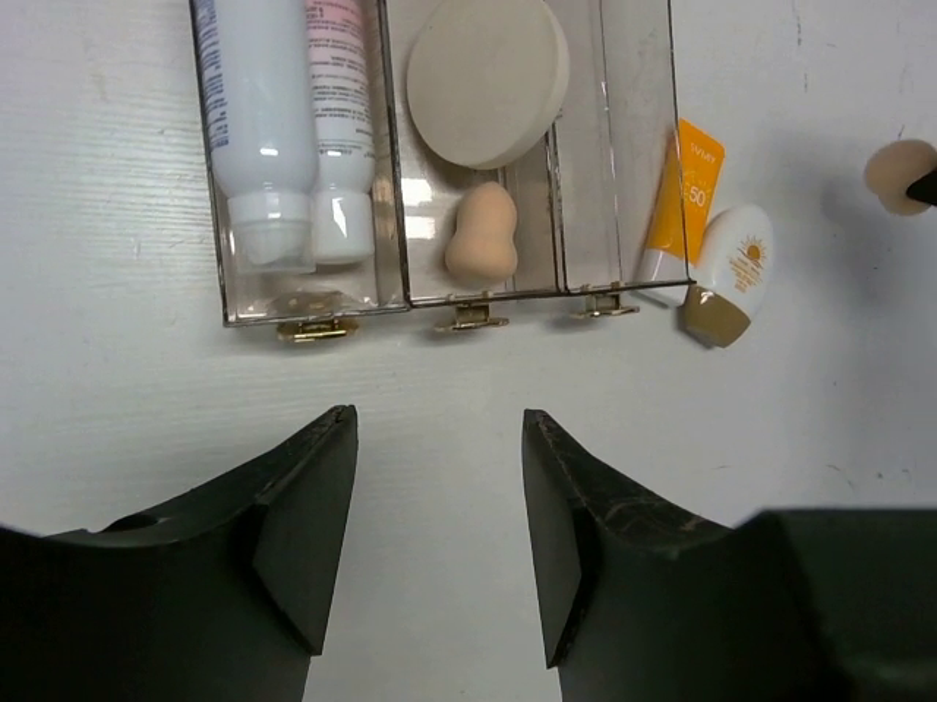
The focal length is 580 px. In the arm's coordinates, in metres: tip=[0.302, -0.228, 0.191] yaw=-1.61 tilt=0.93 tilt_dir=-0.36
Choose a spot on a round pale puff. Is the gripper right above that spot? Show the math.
Round pale puff: at (489, 59)
Where the gripper would land: (327, 380)
Gap right in the picture ≈ 0.069 m
Gap up in the picture ≈ 0.159 m
Picture right, in the arm's axes = (cos(yaw), sin(yaw)) = (cos(-1.61), sin(-1.61)) = (-0.039, -0.999)
Picture up, in the arm's axes = (-sin(yaw), cos(yaw)) = (0.999, -0.039)
Move = gap right × picture right + gap up × picture up = 0.069 × (-0.039, -0.999) + 0.159 × (0.999, -0.039) = (0.156, -0.075) m
New position = tip + move = (0.302, -0.228) + (0.156, -0.075) = (0.458, -0.303) m
Length of the move = √(0.156² + (-0.075)²) = 0.173 m
Lined up (within 0.02 m)? 0.173 ≥ 0.02, so no
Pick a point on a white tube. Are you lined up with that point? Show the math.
White tube: at (252, 40)
Where the gripper would land: (327, 380)
Gap right in the picture ≈ -0.041 m
Gap up in the picture ≈ 0.138 m
Picture right, in the arm's axes = (cos(yaw), sin(yaw)) = (cos(-1.61), sin(-1.61)) = (-0.039, -0.999)
Picture up, in the arm's axes = (-sin(yaw), cos(yaw)) = (0.999, -0.039)
Move = gap right × picture right + gap up × picture up = -0.041 × (-0.039, -0.999) + 0.138 × (0.999, -0.039) = (0.139, 0.036) m
New position = tip + move = (0.302, -0.228) + (0.139, 0.036) = (0.441, -0.192) m
Length of the move = √(0.139² + 0.036²) = 0.144 m
Lined up (within 0.02 m)? 0.144 ≥ 0.02, so no
